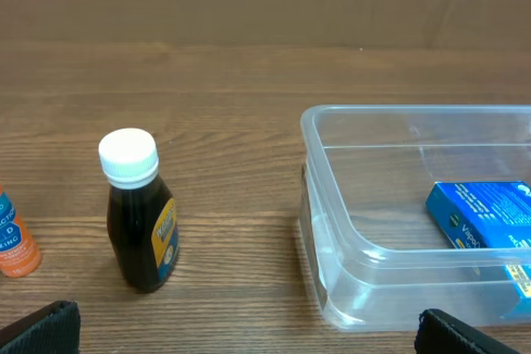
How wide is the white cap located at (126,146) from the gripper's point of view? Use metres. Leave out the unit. 0.028
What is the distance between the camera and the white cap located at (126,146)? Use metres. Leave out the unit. 0.185
